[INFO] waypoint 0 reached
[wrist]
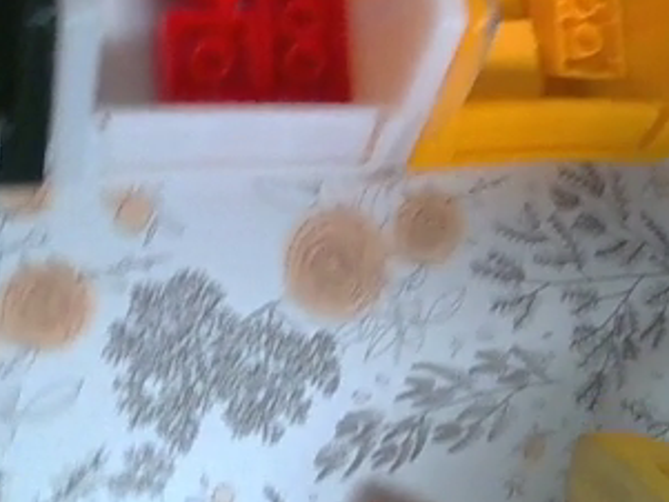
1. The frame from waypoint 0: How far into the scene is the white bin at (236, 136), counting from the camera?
26.8 centimeters
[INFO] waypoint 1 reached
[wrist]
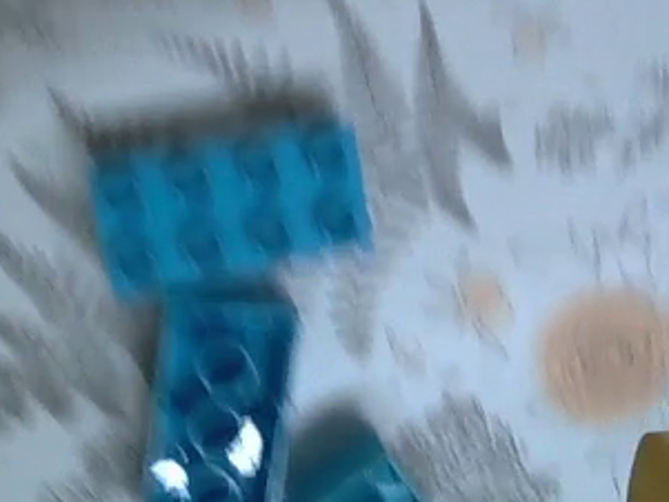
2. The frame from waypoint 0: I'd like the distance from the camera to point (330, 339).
32.5 centimeters
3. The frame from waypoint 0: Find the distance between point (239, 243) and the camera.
31.1 centimeters
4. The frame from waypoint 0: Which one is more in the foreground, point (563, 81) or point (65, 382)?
point (65, 382)
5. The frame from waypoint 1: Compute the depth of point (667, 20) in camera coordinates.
23.3 centimeters
